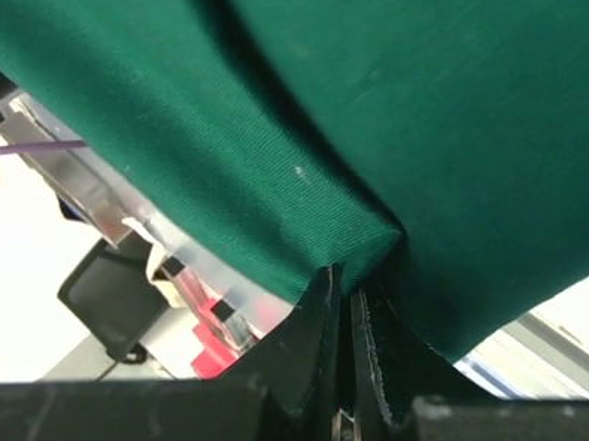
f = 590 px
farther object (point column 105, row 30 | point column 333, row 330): Point column 105, row 30.
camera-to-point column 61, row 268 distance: 2712 millimeters.
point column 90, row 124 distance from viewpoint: 176 millimeters.
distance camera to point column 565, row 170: 119 millimeters.
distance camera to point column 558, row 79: 110 millimeters.
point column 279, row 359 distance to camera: 88 millimeters.
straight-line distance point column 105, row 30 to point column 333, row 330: 107 millimeters.
